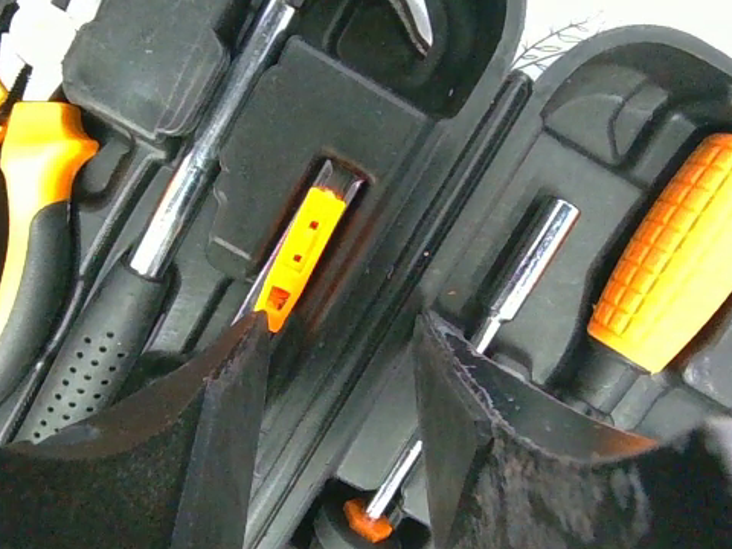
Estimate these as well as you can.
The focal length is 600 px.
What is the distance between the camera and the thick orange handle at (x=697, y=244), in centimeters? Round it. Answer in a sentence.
Looking through the camera, the thick orange handle at (x=697, y=244) is about 15 centimetres away.
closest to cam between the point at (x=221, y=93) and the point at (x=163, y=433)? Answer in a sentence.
Weighing the point at (x=221, y=93) against the point at (x=163, y=433) for camera distance, the nearer is the point at (x=163, y=433).
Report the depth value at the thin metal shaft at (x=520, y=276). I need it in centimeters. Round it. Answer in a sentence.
The thin metal shaft at (x=520, y=276) has a depth from the camera of 15 centimetres.
